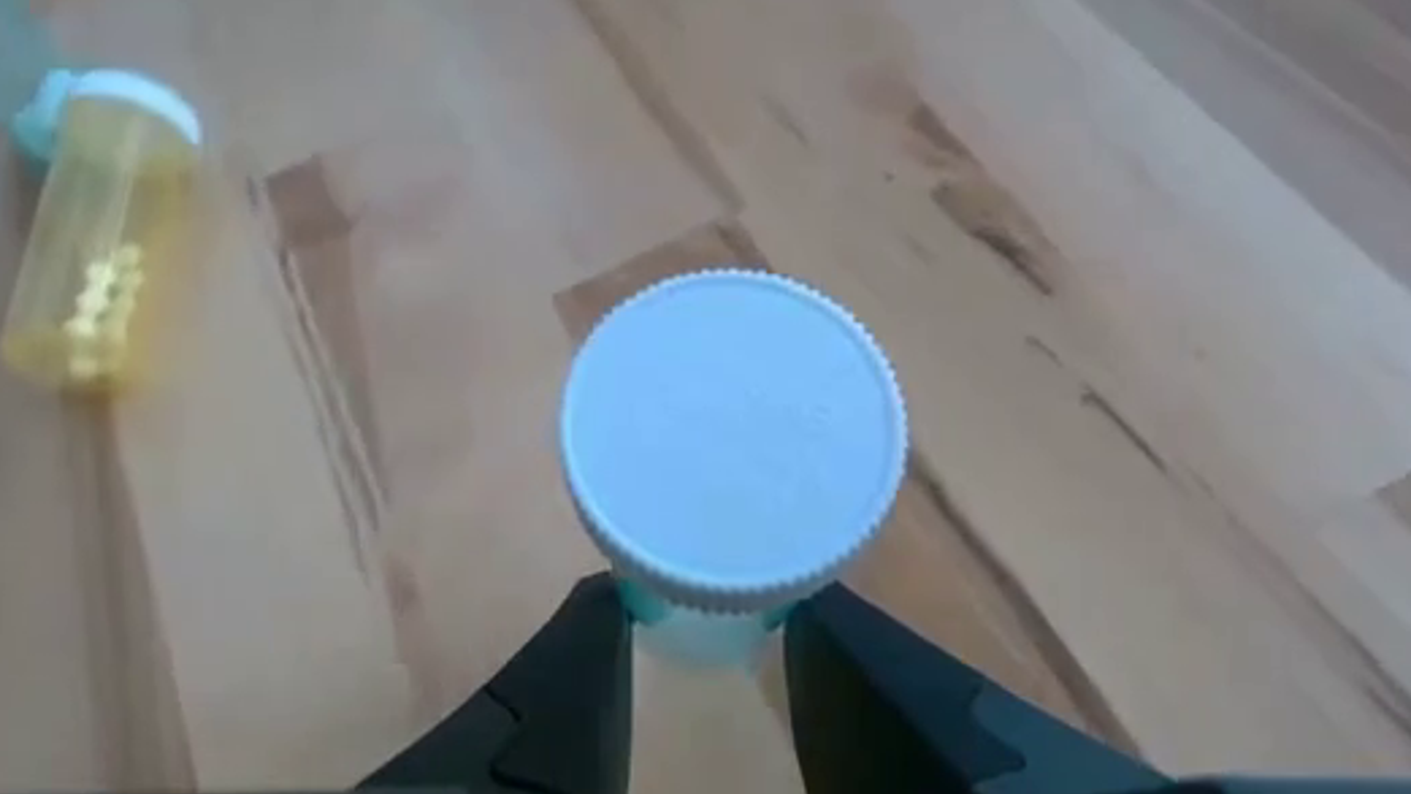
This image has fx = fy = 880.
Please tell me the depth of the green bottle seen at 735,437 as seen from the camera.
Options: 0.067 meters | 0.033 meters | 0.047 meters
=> 0.067 meters
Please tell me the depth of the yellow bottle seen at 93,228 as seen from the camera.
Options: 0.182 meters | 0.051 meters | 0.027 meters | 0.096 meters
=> 0.182 meters
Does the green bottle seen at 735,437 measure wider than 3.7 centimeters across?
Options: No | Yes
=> No
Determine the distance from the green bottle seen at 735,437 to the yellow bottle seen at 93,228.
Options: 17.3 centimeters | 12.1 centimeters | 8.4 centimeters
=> 17.3 centimeters
